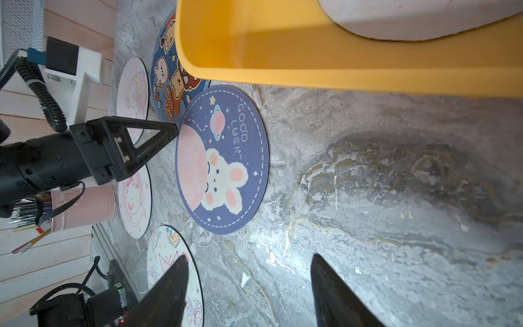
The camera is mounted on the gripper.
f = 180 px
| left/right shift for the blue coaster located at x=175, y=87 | left 13.3 centimeters |
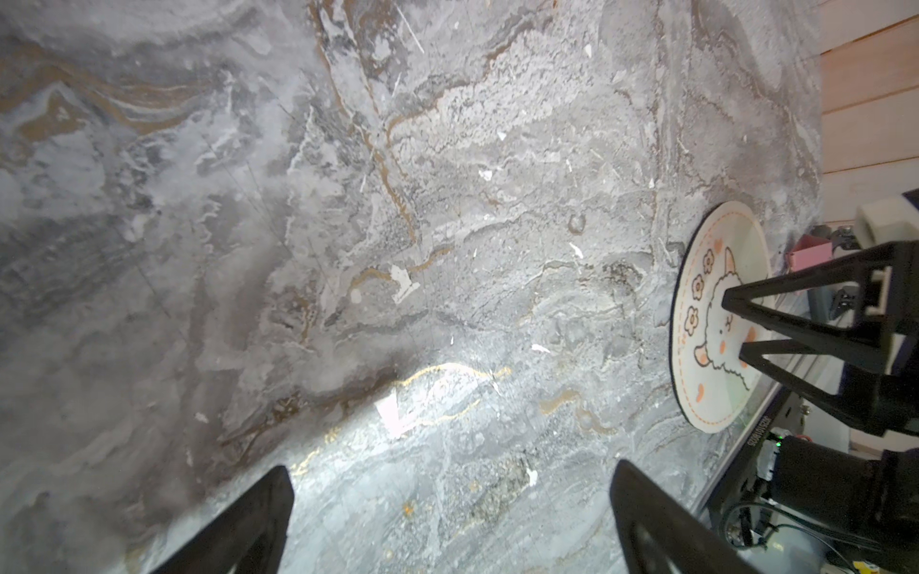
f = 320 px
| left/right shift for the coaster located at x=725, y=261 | right 22.2 centimeters |
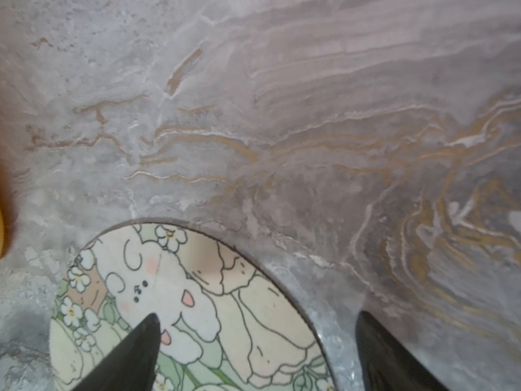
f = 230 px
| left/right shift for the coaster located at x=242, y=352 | left 1.1 centimeters |
